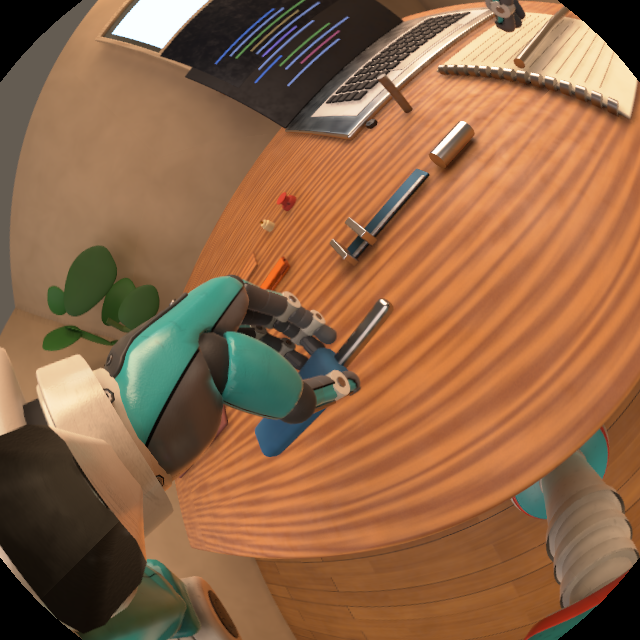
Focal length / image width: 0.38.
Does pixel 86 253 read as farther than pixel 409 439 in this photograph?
Yes

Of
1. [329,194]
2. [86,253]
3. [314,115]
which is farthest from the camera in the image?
[86,253]

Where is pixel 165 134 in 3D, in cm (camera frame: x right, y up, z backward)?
(-110.3, 132.4, -109.3)

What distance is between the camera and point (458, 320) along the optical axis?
217 mm

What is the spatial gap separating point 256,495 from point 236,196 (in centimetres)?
116.7

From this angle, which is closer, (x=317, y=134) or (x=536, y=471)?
(x=536, y=471)

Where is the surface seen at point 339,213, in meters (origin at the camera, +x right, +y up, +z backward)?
(0.035, 0.190, -0.398)

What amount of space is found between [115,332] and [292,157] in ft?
8.681

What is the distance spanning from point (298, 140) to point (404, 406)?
85.1 centimetres

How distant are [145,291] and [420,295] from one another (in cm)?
171.2

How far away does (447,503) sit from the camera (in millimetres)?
167

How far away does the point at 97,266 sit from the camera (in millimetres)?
1185

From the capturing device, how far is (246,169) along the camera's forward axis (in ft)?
5.122

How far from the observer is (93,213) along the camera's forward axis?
3.859ft

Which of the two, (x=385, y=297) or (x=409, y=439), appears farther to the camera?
(x=385, y=297)

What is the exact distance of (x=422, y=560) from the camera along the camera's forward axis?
61.3cm

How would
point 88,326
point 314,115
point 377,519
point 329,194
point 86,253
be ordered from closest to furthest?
1. point 377,519
2. point 329,194
3. point 314,115
4. point 86,253
5. point 88,326

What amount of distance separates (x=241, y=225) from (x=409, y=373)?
772mm

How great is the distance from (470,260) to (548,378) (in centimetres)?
14.6

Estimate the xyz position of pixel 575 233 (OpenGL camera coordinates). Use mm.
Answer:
(255, 86, -129)

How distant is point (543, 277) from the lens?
156 mm

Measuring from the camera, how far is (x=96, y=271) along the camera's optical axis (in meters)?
1.183

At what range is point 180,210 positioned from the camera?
5.128 feet
